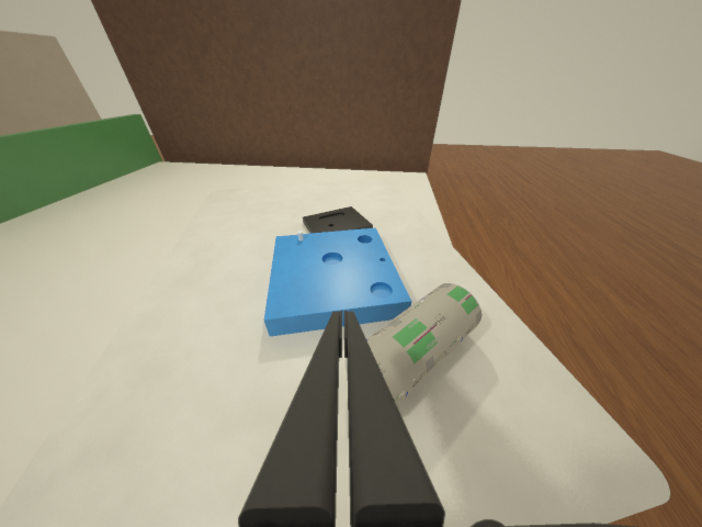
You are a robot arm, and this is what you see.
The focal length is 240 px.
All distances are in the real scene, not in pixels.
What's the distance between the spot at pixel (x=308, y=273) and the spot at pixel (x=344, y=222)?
6.3 in.

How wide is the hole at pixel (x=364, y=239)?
0.9 in.

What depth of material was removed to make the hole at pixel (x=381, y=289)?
0.2 in.

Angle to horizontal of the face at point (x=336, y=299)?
0°.

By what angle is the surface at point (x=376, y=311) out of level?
89°.

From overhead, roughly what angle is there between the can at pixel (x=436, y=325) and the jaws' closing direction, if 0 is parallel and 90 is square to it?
37°.

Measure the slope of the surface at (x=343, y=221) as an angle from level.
3°.

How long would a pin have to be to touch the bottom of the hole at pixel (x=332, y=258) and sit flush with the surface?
0.3 in.

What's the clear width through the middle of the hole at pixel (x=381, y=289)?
1.0 in.

